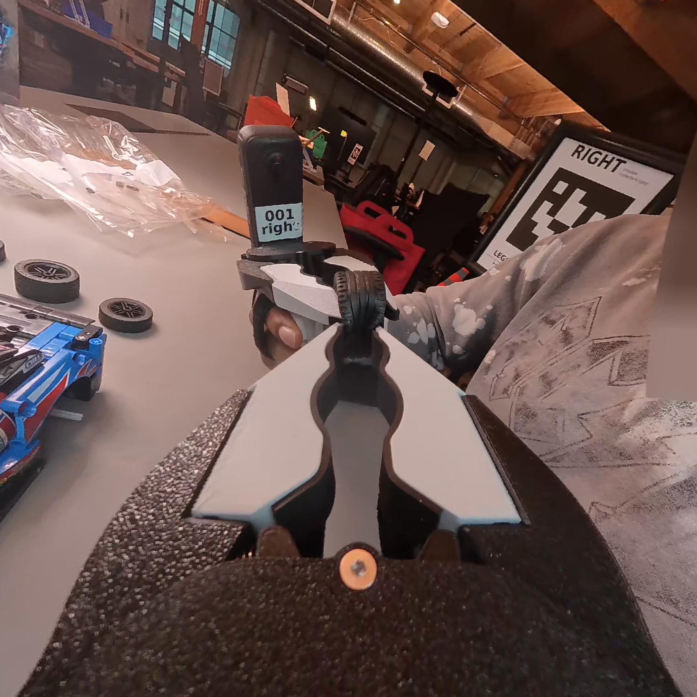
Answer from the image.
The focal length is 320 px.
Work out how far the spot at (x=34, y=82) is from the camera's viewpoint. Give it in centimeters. 258.7 cm
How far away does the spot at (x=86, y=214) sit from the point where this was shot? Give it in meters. 0.437 m
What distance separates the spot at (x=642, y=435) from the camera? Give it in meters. 0.178 m
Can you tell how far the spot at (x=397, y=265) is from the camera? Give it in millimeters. 1241 mm
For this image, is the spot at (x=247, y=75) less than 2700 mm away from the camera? no
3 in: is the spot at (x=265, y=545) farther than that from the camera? no
